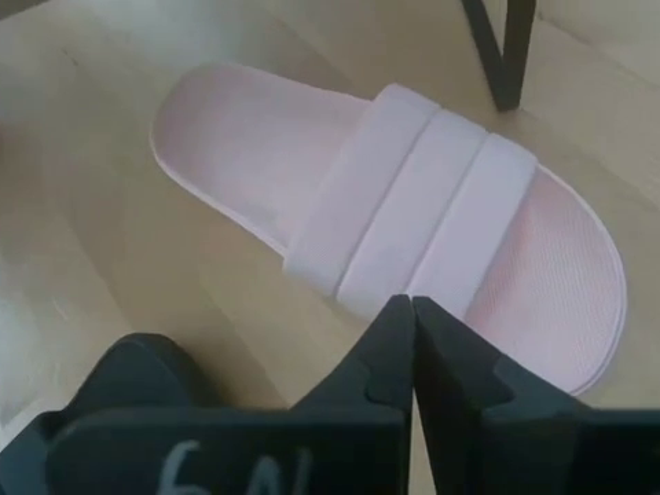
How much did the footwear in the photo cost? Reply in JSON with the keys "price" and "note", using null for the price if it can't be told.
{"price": null, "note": "The photo doesn't show what it cost."}
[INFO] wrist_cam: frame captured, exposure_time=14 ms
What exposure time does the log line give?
The log line gives an exposure time of 14 ms.
Determine whether the pale pink wide-strap slide located at x=403, y=226 is within 3 cm of the end-effector fingertips. Return a boolean.
False
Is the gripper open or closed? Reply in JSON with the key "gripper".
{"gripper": "closed"}
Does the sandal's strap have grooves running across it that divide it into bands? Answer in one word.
Yes
